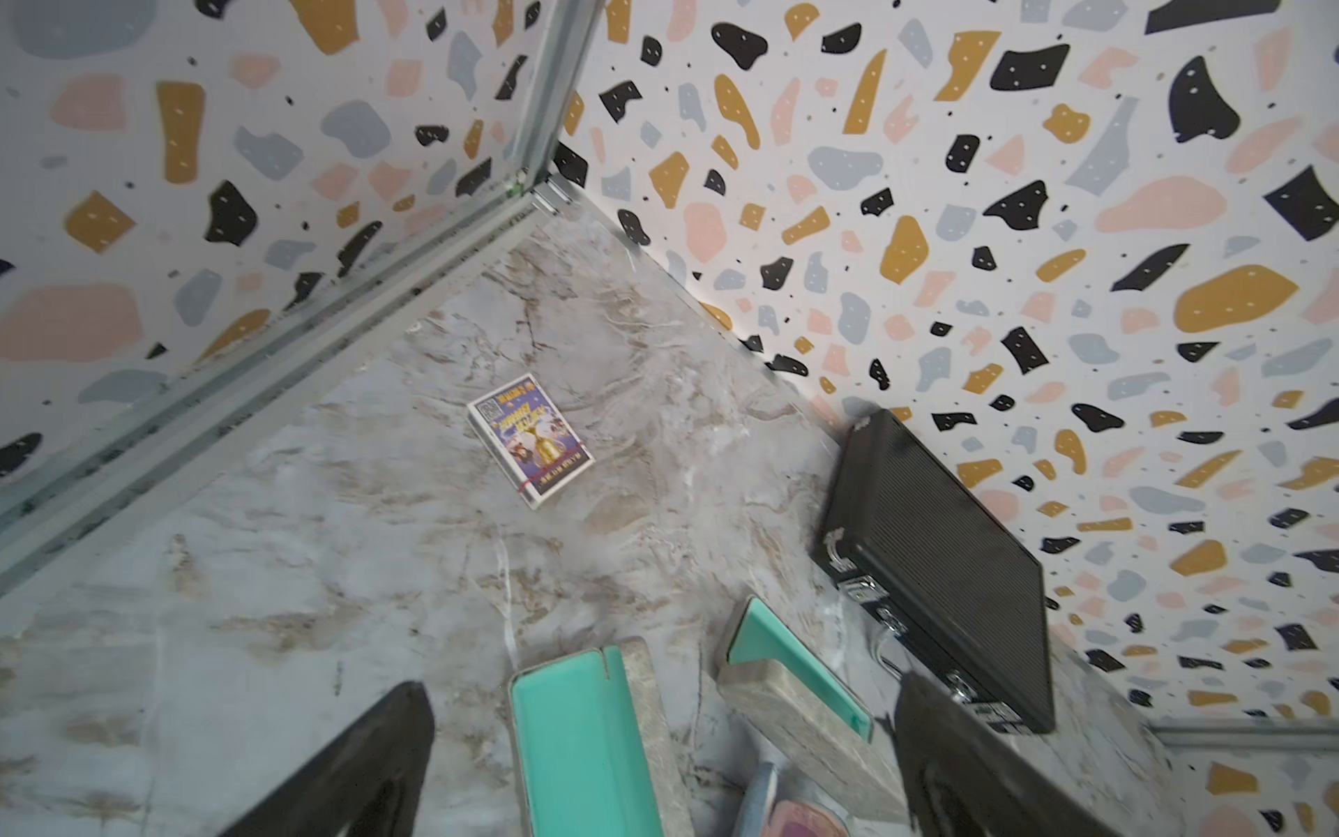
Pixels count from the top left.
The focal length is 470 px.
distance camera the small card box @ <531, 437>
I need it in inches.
14.3 in
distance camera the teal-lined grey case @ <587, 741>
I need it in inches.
12.3 in
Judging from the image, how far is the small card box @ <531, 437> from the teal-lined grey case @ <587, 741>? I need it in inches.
7.9 in
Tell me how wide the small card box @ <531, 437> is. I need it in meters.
0.061 m
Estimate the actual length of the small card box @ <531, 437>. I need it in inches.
3.4 in
